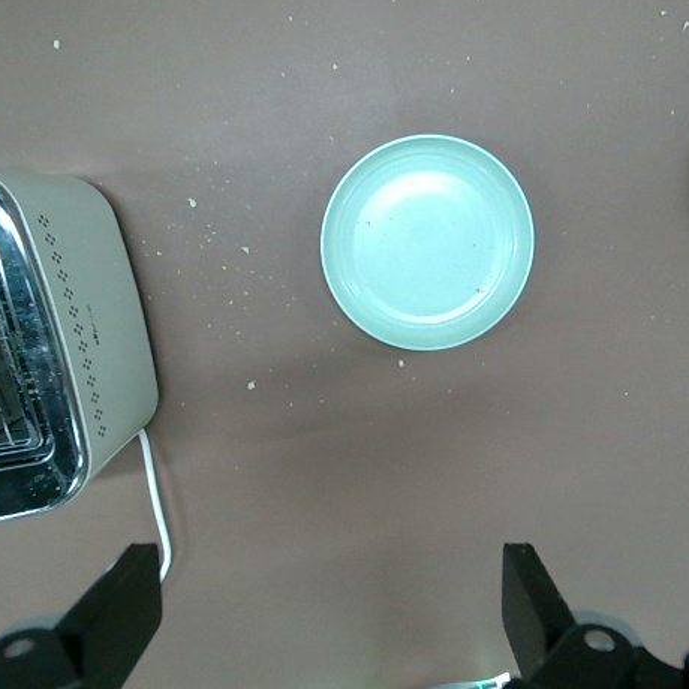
(1) Before grasping the toaster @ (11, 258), does the gripper need to go left? Reply YES or NO.
Solution: YES
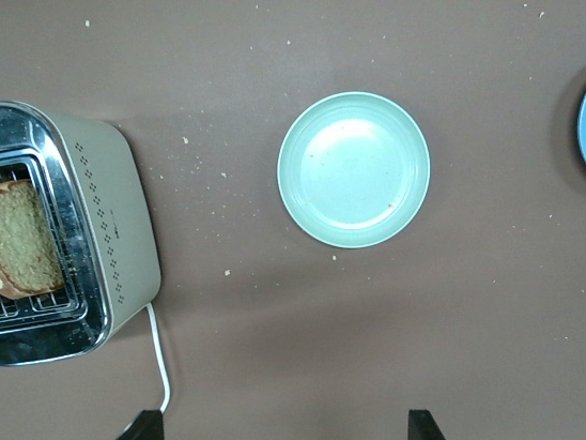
(2) Before grasping the toaster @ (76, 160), does the gripper need to go left? Reply YES or NO.
Solution: YES
